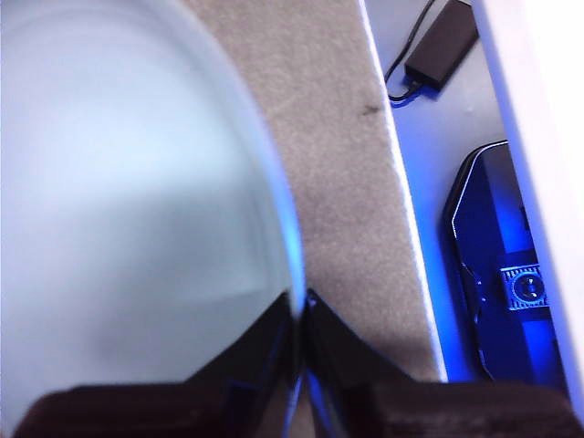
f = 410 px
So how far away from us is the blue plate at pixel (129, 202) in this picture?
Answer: 17.0 centimetres
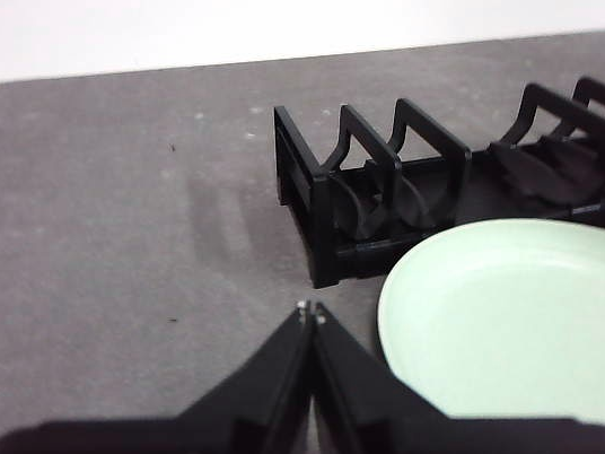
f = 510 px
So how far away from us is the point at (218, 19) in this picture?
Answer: 69.1 centimetres
